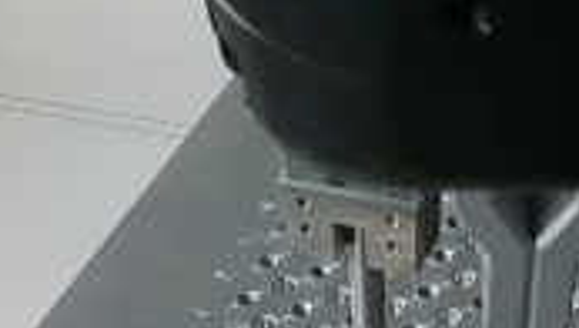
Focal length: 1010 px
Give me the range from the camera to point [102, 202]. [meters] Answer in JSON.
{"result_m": 1.520}
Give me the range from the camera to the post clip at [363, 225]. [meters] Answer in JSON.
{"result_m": 0.208}
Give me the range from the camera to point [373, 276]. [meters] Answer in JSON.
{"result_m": 0.224}
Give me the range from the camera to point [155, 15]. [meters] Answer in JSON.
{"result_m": 1.498}
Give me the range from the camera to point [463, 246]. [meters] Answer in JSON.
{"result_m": 0.372}
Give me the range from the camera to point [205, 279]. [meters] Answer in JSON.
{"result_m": 0.369}
